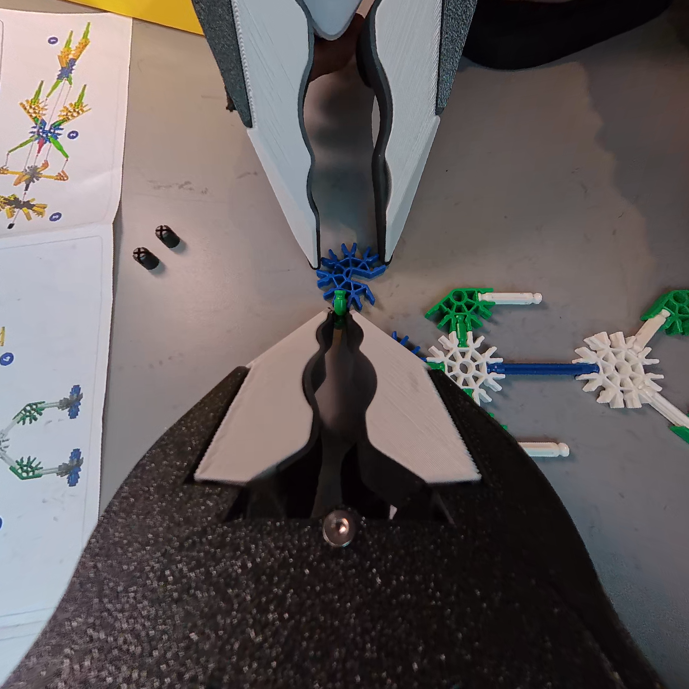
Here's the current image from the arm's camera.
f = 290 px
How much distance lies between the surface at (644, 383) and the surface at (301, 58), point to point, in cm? 20.6 cm
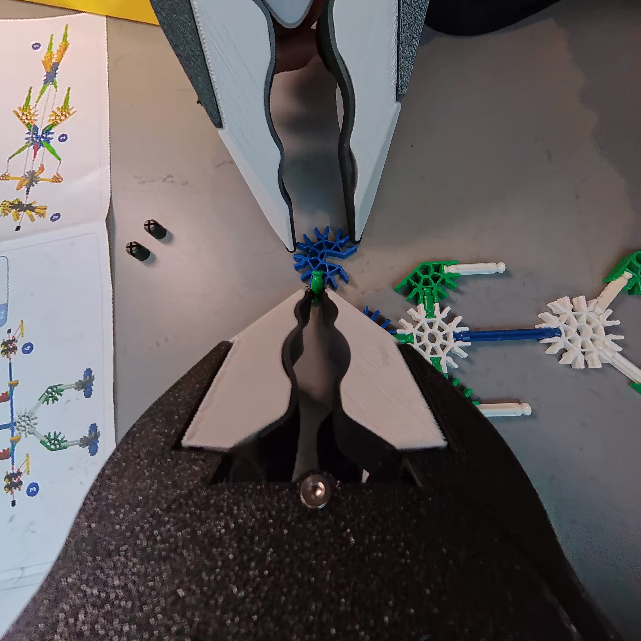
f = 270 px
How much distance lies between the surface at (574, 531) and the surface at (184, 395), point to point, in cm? 18.4 cm
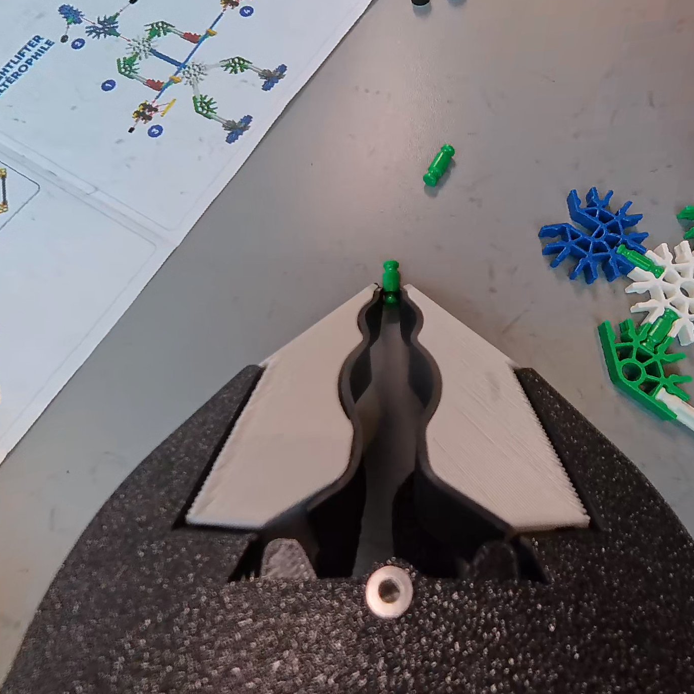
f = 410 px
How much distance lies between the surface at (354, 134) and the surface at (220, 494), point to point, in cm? 15.8 cm
